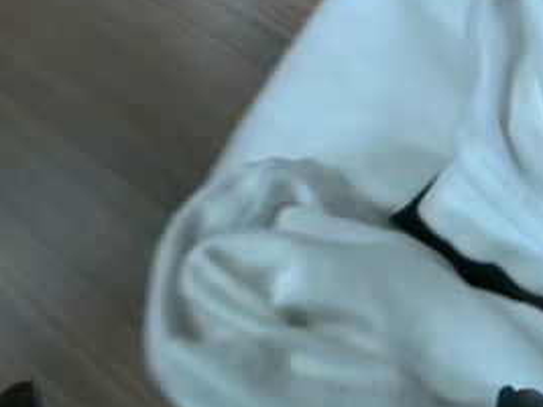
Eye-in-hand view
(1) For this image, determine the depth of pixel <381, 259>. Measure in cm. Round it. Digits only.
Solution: 17
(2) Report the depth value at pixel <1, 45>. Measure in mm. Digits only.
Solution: 273
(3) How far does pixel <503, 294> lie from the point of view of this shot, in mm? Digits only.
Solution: 178
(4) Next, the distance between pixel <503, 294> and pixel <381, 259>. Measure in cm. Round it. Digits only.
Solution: 4
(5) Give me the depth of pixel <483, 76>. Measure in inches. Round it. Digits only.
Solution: 7
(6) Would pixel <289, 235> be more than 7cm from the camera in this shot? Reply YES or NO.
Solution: YES.
